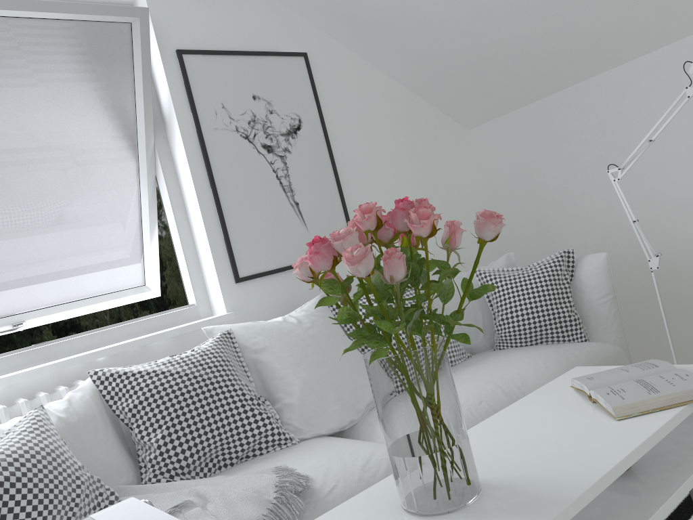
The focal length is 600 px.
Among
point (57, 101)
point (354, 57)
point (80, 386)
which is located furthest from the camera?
point (354, 57)

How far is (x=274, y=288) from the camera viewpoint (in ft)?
9.16

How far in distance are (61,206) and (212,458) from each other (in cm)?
133

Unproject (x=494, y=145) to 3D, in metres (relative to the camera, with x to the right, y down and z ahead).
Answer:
(0.91, -0.70, 3.71)

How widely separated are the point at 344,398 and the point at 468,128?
88.5 inches

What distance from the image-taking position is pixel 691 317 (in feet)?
9.89

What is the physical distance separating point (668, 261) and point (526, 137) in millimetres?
1044

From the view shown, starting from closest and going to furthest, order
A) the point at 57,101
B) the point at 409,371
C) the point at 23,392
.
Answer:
the point at 409,371 → the point at 23,392 → the point at 57,101

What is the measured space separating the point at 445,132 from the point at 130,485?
270 cm

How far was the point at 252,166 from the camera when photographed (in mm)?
2813

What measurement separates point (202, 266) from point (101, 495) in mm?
1259

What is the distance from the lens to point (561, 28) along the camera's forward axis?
9.45 feet

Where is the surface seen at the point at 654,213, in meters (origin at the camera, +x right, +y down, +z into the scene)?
(1.57, -0.24, 3.06)

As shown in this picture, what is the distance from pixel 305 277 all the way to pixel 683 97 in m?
2.48

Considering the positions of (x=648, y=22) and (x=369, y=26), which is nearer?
(x=648, y=22)

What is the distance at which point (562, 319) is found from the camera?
2583mm

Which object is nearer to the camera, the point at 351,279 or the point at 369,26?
the point at 351,279

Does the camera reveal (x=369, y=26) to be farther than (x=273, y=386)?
Yes

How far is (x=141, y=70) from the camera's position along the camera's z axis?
255cm

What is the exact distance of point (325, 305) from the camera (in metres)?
1.12

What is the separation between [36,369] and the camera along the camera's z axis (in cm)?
208

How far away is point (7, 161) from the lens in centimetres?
237

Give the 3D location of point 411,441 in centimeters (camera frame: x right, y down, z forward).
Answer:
(12, 33, 111)
